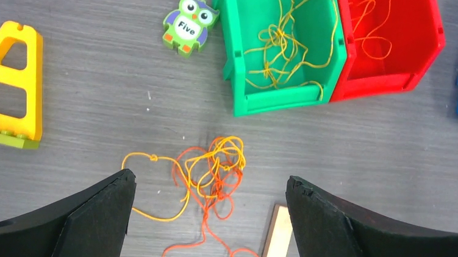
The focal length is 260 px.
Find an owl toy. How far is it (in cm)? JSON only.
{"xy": [189, 21], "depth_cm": 31.5}
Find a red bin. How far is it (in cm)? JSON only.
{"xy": [395, 69], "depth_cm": 34.7}
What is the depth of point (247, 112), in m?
0.304
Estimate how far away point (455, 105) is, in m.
0.380
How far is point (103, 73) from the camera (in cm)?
31.9
